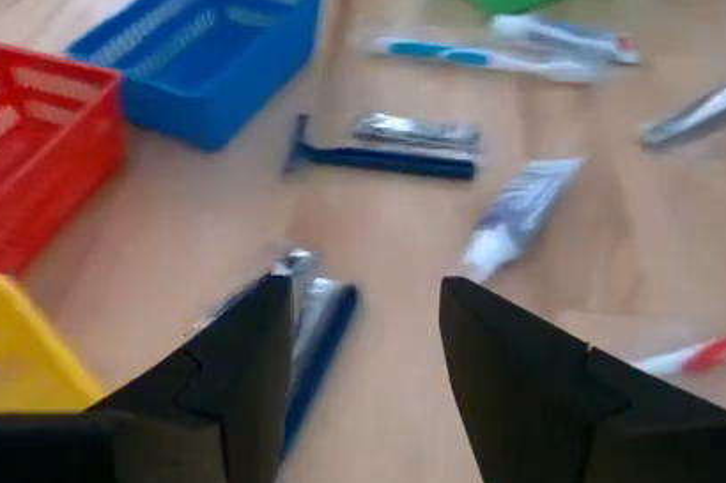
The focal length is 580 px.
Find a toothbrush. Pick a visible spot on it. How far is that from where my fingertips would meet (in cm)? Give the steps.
Where the fingertips would meet: at (371, 306), depth ≈ 11.0 cm
Toothbrush: at (563, 69), depth ≈ 38.7 cm
Ahead = object depth - fingertip depth = 38.7 - 11.0 = 27.7 cm
Right of the fingertips ≈ 15.6 cm
Down from the fingertips ≈ -11.2 cm
Total distance = sqrt(ahead^2 + right^2 + down^2) = sqrt(27.7^2 + 15.6^2 + (-11.2)^2) = 33.7 cm
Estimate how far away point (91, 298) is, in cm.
29.6
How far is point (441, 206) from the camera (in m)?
0.32
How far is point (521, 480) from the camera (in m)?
0.07
